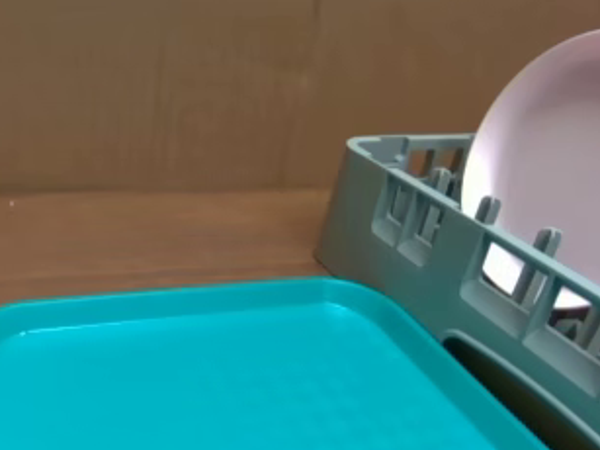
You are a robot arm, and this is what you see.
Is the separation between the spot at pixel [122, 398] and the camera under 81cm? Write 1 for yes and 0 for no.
1
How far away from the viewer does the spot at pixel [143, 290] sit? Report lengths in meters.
Approx. 0.453m
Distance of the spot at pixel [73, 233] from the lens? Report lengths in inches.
Approx. 20.2in
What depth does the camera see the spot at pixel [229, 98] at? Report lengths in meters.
Approx. 0.621m
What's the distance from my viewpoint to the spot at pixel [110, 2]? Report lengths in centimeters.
Approx. 53.7cm
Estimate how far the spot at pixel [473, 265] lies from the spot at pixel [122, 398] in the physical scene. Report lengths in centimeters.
Approx. 22.9cm
